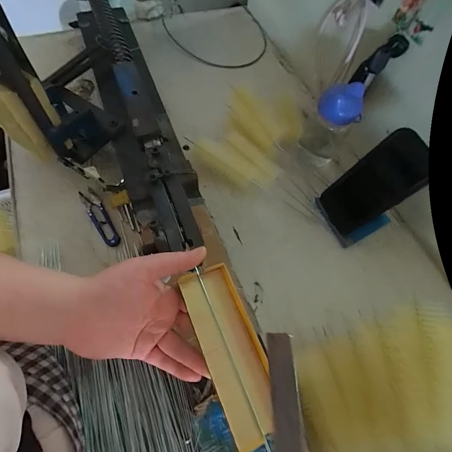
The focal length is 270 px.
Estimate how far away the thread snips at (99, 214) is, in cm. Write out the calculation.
Edges: (88, 188), (119, 244)
Real size ≈ 10.2 cm
Apparent size = √((119 − 88)² + (244 − 188)²) = 64 px
Distance from the camera = focal length × real size / apparent size = 270 × 10.2 / 64 = 43.0 cm
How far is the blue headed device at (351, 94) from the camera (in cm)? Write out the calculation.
Edges: (319, 115), (409, 43)
Real size ≈ 17.0 cm
Apparent size = √((409 − 319)² + (115 − 43)²) = 115 px
Distance from the camera = focal length × real size / apparent size = 270 × 17.0 / 115 = 39.9 cm
